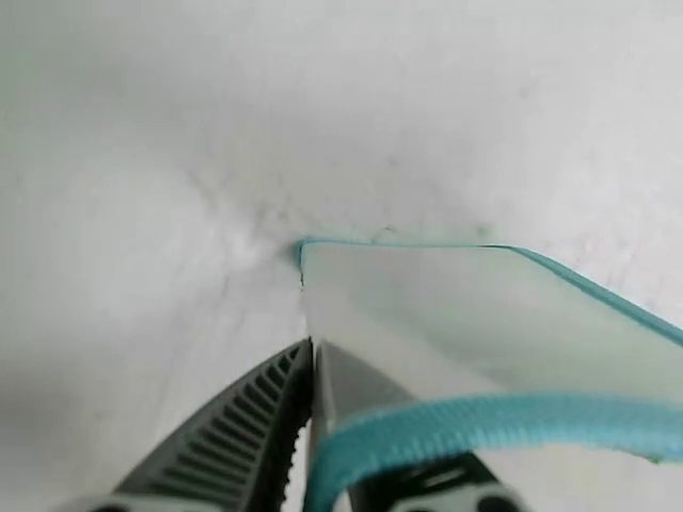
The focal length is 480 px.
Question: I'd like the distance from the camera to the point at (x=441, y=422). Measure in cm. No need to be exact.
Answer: Its depth is about 9 cm.

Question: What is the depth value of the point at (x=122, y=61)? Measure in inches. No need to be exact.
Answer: Close to 10 in.

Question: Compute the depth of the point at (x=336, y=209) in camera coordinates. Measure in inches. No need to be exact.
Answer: 10 in or so.

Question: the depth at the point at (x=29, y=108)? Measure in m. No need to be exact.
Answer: Close to 0.25 m.

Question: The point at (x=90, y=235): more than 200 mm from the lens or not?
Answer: yep

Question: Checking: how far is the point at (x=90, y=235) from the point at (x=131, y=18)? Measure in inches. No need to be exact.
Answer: 5 in

